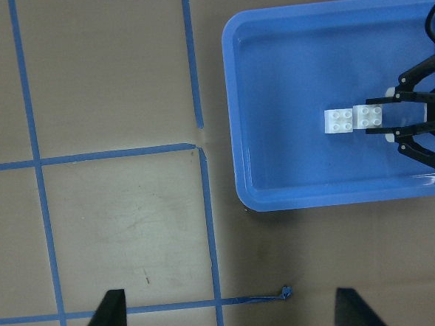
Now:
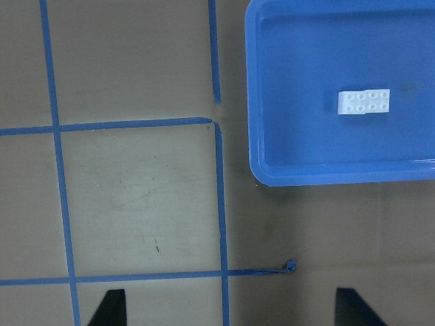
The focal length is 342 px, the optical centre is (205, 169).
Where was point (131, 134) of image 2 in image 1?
[114, 164]
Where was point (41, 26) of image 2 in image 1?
[17, 59]
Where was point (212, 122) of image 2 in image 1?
[196, 148]
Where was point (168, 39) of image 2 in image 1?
[146, 66]
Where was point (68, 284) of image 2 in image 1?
[57, 321]
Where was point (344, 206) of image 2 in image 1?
[338, 227]
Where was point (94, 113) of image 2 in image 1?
[74, 145]
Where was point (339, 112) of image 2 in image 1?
[326, 131]
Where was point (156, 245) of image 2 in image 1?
[146, 276]
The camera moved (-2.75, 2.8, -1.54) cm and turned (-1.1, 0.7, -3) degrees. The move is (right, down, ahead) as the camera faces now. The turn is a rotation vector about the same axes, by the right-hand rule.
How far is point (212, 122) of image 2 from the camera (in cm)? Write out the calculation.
In image 1: (196, 148)
Lens distortion: small
Without the rotation = (196, 148) rotated by (1.1, -0.7, 3) degrees = (193, 141)
Shift in x = 193 - 212 = -19 px
Pixels from centre = 193 - 205 = -12 px
Depth = (focal length * move right - pixels from centre * move ahead) / shift = (342 * (-2.75) - (-12) * (-1.54)) / (-19) = (-940.5 - 18.48) / (-19) = -958.98 / (-19) = 50.5 cm
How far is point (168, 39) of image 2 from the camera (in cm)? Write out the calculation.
In image 1: (146, 66)
Lens distortion: small
Without the rotation = (146, 66) rotated by (1.1, -0.7, 3) degrees = (147, 55)
Shift in x = 147 - 168 = -21 px
Pixels from centre = 147 - 205 = -58 px
Depth = (focal length * move right - pixels from centre * move ahead) / shift = (342 * (-2.75) - (-58) * (-1.54)) / (-21) = (-940.5 - 89.32) / (-21) = -1029.82 / (-21) = 49.0 cm
